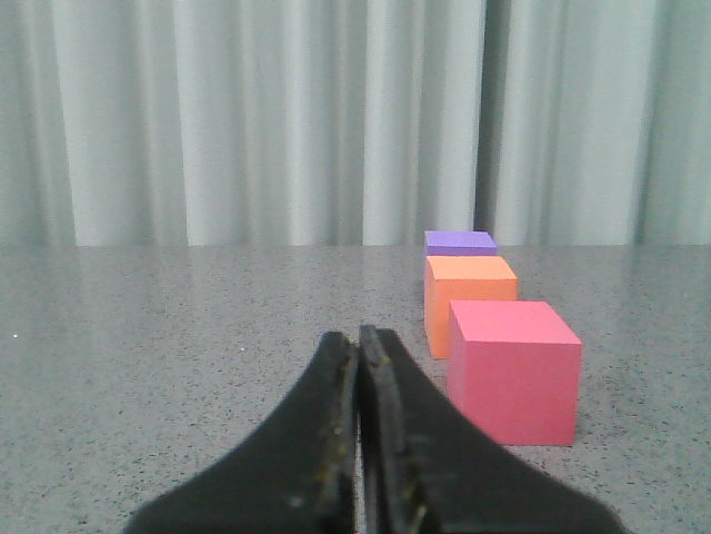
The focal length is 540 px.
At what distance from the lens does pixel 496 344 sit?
285 millimetres

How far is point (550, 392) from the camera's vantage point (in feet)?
0.952

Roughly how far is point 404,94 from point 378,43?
2.74 inches

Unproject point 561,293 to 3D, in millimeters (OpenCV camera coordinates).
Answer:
(202, 50, 539)

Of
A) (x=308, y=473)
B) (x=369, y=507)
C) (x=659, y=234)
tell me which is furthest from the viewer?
(x=659, y=234)

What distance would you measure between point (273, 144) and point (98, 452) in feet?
1.596

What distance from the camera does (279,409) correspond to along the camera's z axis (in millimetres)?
81

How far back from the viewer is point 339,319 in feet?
1.547

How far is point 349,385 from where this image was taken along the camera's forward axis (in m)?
0.096

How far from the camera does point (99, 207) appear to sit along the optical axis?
2.343 ft

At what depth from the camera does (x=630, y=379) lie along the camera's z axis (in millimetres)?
369

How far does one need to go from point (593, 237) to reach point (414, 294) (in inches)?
13.20

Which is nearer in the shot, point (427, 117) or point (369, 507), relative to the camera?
point (369, 507)

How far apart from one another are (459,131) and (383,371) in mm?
638

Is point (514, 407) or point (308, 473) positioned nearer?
point (308, 473)

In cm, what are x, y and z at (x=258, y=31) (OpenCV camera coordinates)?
(-12.3, -26.3, 68.5)

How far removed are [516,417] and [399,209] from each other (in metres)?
0.456

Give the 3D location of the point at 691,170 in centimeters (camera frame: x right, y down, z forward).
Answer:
(44.3, -9.4, 72.7)

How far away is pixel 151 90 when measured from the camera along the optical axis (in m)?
0.707

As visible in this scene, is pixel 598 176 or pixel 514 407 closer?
pixel 514 407

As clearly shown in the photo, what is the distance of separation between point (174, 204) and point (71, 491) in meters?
0.518

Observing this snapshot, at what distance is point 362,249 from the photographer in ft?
2.314

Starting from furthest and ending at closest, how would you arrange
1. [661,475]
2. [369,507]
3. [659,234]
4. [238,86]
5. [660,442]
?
[659,234]
[238,86]
[660,442]
[661,475]
[369,507]
